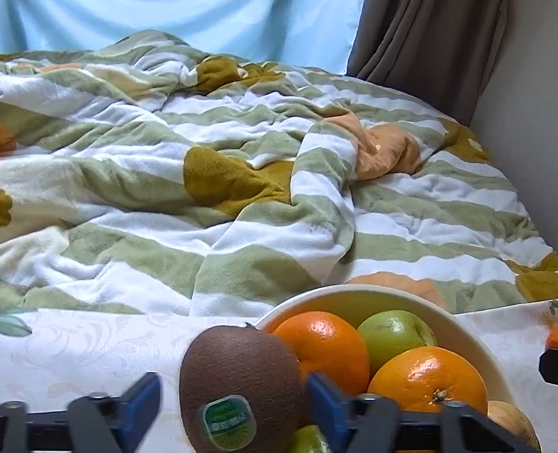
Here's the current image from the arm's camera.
Judging from the image, how far is pixel [89, 0] from pixel [107, 251]? [cm] Roughly 103.0 cm in a straight line.
Judging from the image, how far is pixel [391, 157] from pixel [137, 122]? [cm] Roughly 48.6 cm in a straight line.
Judging from the image, how far is pixel [386, 433] from pixel [127, 335]? [cm] Roughly 18.4 cm in a straight line.
Out of pixel [137, 122] and pixel [488, 111], which is closer in? Going with pixel [137, 122].
